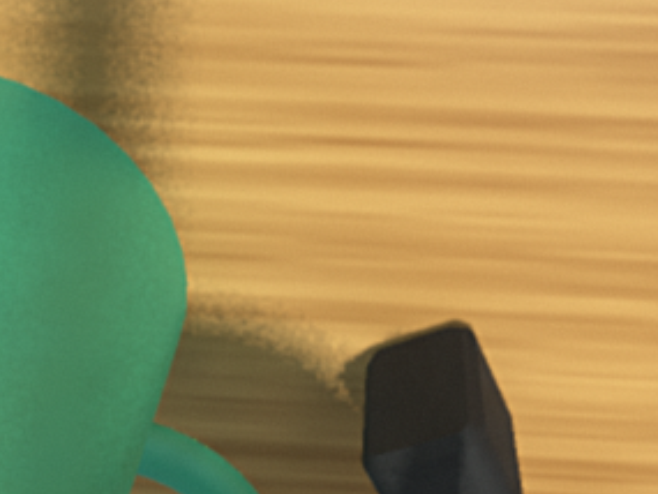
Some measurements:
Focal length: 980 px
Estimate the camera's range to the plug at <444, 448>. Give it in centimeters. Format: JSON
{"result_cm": 16.1}
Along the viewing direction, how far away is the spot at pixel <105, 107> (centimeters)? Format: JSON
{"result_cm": 17.0}
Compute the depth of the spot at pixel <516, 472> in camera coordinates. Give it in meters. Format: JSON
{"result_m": 0.177}
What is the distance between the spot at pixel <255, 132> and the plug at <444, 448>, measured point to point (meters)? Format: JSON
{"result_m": 0.063}
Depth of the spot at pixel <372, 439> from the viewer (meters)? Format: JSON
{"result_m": 0.169}
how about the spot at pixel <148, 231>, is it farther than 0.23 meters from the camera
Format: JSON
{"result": false}
